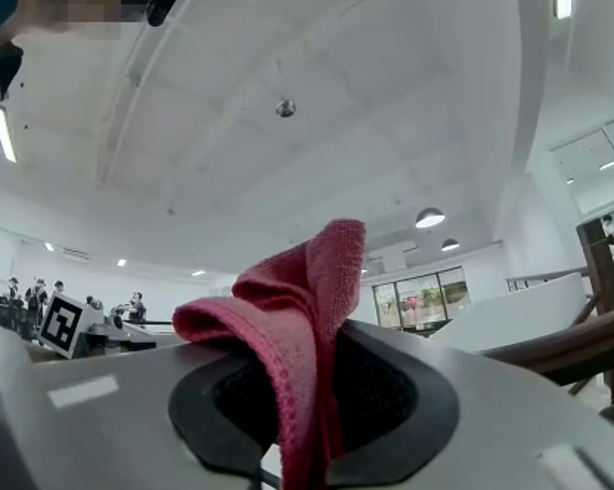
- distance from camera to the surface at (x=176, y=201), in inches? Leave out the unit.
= 147.1
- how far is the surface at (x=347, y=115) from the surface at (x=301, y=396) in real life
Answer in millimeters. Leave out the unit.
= 3355
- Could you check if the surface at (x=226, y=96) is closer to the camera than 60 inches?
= nope
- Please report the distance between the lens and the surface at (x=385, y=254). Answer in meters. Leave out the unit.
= 6.123
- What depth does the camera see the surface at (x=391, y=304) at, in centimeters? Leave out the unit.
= 595.0
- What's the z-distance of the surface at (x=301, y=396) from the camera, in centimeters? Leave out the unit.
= 8.8
